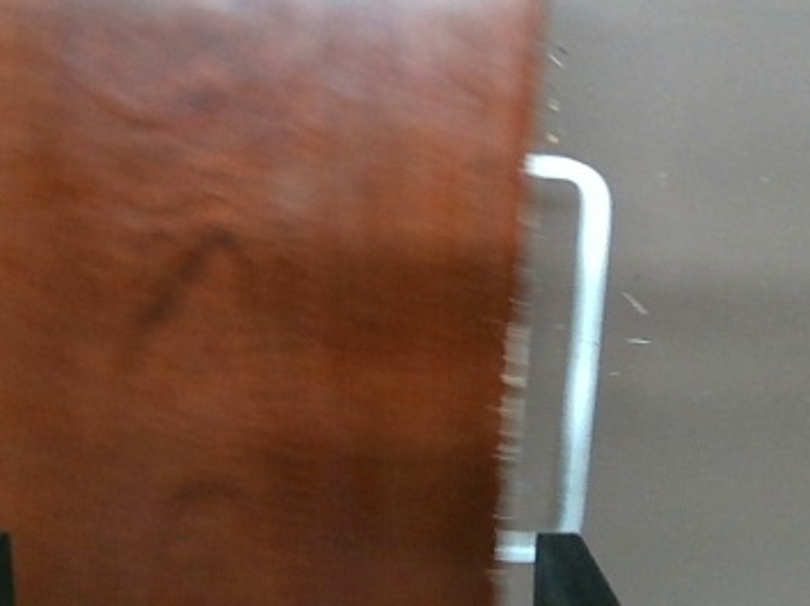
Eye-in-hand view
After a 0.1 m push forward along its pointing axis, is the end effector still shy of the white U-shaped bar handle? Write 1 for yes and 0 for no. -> 1
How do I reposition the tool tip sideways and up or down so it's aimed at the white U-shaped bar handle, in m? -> right by 0.129 m; up by 0.067 m
